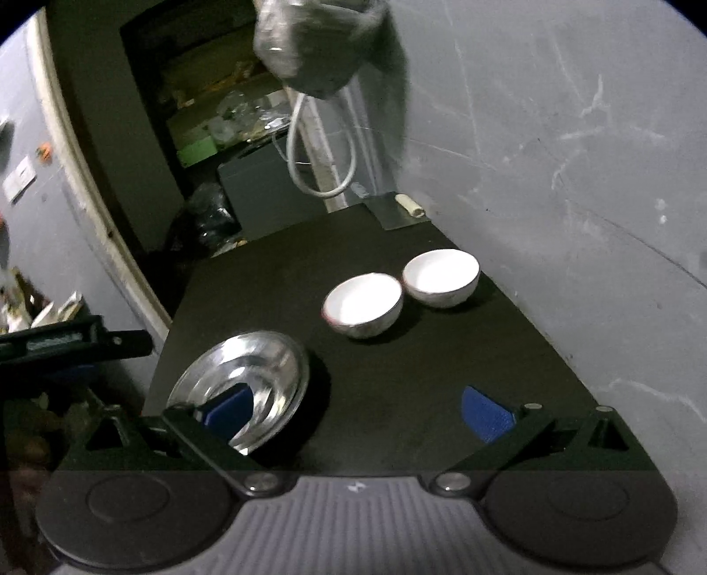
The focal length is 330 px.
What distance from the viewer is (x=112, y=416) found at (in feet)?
0.22

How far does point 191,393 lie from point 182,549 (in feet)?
1.13

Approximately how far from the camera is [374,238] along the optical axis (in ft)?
1.77

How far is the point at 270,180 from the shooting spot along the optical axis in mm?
1188

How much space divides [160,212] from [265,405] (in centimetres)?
193.1

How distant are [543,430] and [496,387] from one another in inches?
8.22

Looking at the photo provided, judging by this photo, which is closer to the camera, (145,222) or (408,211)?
(408,211)

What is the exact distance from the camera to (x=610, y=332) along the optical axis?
191 millimetres

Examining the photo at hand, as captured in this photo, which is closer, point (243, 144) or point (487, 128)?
point (487, 128)

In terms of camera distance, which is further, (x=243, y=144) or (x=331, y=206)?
(x=243, y=144)

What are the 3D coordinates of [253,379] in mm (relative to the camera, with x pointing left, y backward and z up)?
(115, -339, -78)

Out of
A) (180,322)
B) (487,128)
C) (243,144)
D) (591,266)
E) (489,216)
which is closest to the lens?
(591,266)

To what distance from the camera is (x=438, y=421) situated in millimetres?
257

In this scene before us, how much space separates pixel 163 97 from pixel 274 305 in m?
2.01

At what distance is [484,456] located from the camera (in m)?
0.07

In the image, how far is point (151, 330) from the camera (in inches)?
39.99

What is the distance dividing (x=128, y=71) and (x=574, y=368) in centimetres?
250.6

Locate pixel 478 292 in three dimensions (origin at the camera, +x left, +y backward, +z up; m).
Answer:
(-0.139, -0.367, 0.019)

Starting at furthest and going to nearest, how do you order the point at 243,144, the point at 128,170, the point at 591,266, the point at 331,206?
the point at 243,144 → the point at 128,170 → the point at 331,206 → the point at 591,266

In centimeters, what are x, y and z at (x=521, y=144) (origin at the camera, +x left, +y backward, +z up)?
(-13.3, -22.2, 13.4)

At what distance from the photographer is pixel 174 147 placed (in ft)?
5.55

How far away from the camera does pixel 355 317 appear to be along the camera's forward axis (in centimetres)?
34.9

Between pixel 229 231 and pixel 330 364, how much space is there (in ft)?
5.47
